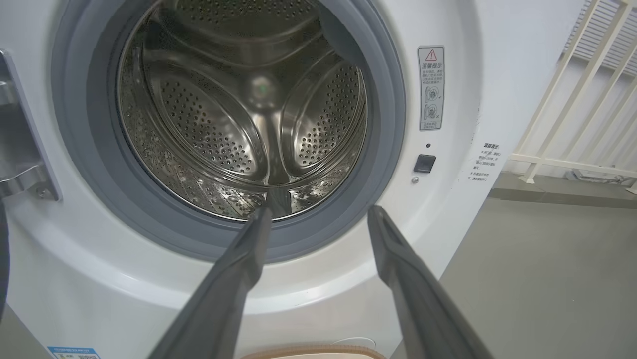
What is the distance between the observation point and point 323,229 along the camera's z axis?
0.325m

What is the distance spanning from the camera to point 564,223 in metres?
1.284

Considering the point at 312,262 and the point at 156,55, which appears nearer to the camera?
the point at 312,262

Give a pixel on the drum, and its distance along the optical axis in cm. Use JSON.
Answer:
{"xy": [239, 115], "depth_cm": 58.4}

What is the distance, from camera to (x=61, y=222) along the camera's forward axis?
0.842ft

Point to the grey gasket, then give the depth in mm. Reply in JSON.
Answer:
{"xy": [388, 124], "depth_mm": 260}

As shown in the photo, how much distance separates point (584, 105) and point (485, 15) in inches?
72.83

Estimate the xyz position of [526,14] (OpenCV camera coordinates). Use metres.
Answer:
(0.186, -0.162, 0.206)

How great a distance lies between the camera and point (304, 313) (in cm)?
38.0

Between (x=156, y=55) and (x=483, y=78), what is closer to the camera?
(x=483, y=78)

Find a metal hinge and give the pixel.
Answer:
(20,170)

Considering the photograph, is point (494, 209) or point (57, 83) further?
point (494, 209)

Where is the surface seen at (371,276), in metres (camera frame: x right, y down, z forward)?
(0.076, 0.124, 0.359)

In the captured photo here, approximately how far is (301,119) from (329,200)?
31.9cm

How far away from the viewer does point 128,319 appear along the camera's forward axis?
327 millimetres

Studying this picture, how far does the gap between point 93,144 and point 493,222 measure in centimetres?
146.6

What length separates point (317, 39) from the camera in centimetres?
51.9

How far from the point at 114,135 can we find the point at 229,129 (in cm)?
34.3

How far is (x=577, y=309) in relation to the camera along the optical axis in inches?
30.50

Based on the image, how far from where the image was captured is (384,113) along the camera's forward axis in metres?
0.254
